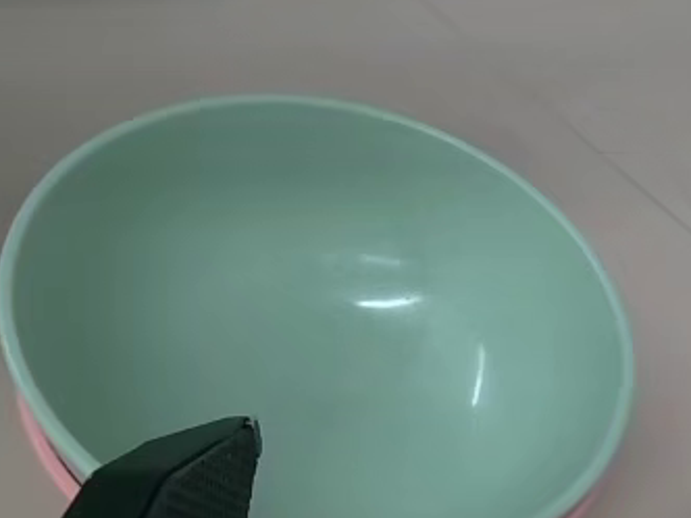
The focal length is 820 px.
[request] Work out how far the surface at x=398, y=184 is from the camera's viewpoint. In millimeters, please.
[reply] 245 mm.
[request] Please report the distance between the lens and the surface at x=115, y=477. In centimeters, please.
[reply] 7.8 cm.
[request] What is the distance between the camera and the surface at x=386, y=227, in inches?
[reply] 9.8 in.
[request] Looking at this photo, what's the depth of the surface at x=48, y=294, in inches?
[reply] 7.3 in.
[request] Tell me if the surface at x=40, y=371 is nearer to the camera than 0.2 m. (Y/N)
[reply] Y.
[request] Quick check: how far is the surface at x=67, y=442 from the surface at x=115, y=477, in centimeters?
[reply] 7.6 cm.
